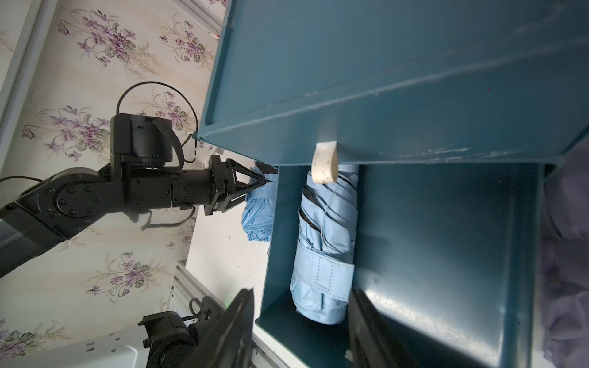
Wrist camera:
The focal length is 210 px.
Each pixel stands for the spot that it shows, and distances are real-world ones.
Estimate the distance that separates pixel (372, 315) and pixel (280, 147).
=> Around 96 millimeters.
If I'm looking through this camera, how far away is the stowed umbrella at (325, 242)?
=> Around 185 millimeters.
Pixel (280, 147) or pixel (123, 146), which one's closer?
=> Pixel (280, 147).
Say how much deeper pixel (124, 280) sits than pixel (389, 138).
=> Around 468 millimeters.
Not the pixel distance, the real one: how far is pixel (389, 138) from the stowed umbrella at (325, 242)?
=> Around 116 millimeters.
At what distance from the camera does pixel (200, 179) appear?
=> Around 324 millimeters.
